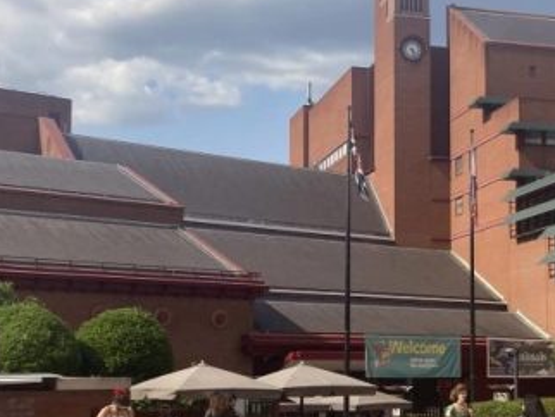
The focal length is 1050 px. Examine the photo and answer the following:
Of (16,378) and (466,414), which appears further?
(466,414)

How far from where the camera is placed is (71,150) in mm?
68215

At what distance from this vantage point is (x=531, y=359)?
141 ft

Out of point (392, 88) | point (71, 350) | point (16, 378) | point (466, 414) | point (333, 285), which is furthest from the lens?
point (392, 88)

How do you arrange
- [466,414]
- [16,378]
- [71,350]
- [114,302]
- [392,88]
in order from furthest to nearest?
[392,88] > [114,302] > [71,350] > [466,414] > [16,378]

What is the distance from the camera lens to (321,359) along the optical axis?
51.3 m

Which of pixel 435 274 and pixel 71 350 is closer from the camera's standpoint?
pixel 71 350

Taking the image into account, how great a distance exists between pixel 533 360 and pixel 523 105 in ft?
82.7

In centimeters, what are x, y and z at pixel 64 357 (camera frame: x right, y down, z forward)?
(-651, 462, 3313)

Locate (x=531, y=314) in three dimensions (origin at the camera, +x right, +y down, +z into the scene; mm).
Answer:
(15265, 6348, 61621)

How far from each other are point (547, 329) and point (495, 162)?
483 inches

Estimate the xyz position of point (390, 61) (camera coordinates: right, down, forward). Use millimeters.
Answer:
(8038, -10426, 74672)

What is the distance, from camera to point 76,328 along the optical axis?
46.5 metres

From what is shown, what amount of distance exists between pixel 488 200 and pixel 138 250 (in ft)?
86.0

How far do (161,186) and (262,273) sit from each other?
12444 mm

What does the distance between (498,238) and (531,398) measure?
2184 inches

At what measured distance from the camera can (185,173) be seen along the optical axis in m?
70.8

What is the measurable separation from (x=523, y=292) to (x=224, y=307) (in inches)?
849

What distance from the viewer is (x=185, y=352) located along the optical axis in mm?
49250

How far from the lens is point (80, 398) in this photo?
46.0 feet

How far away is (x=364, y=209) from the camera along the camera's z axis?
73.5 metres

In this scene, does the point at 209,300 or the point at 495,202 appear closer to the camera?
the point at 209,300

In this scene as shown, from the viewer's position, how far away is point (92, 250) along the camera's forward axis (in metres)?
50.3
